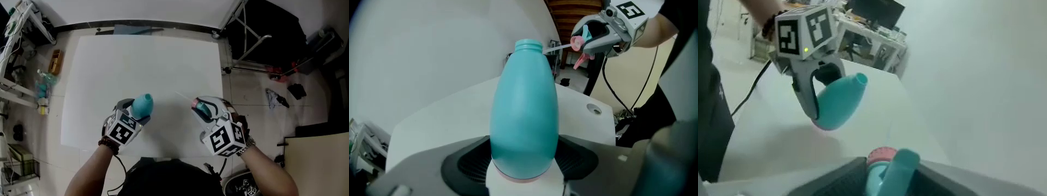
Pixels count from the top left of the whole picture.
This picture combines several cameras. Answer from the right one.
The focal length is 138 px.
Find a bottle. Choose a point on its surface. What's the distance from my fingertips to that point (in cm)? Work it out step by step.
Where the fingertips would meet: at (878, 154), depth: about 10.7 cm
Bottle: at (840, 100), depth: about 23.4 cm
Forward = object depth - fingertip depth = 23.4 - 10.7 = 12.7 cm
Right of the fingertips: about -7.5 cm
Down from the fingertips: about -3.3 cm
Distance = sqrt(forward^2 + right^2 + down^2) = sqrt(12.7^2 + (-7.5)^2 + (-3.3)^2) = 15.1 cm
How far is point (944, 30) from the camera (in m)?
1.388
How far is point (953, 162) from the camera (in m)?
1.034
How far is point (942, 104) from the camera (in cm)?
127.0
